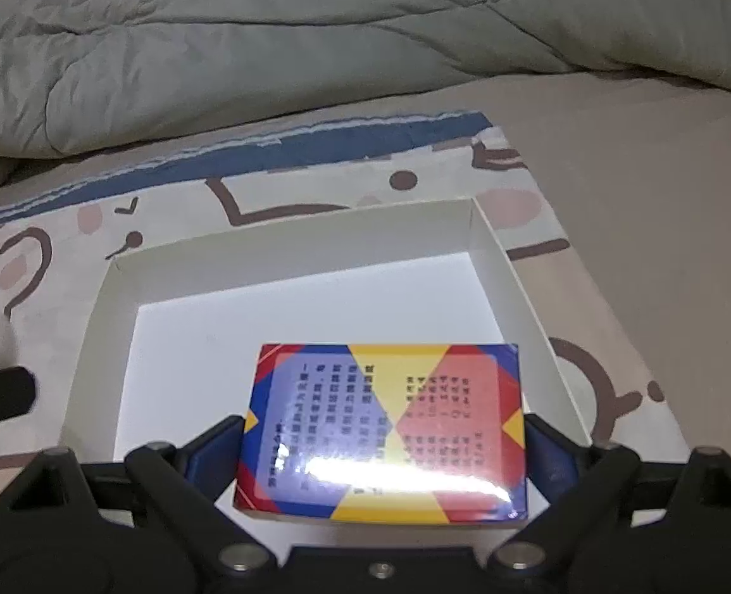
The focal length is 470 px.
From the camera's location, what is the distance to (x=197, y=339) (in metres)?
0.320

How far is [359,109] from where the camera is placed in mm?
541

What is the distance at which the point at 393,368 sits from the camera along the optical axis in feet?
0.443

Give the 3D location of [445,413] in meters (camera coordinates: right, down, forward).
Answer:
(0.022, 0.032, 0.125)

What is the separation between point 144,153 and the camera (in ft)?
1.770

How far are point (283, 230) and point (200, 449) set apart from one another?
236mm

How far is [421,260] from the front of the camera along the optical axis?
0.351 m

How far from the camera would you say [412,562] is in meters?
0.055

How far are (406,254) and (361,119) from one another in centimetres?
23.3

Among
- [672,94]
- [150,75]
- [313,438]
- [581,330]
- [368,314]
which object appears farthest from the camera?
[672,94]

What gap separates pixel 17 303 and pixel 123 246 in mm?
124

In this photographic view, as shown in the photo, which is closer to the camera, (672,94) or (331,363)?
(331,363)

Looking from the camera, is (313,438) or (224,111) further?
(224,111)

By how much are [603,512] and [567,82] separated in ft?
2.177

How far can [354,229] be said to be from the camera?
1.090 feet

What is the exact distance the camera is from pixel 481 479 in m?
0.114

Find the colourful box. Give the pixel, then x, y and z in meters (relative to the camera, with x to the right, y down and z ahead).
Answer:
[384, 429], at (0.005, 0.036, 0.125)

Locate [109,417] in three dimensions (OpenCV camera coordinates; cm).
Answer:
(-17.0, 7.8, 27.1)
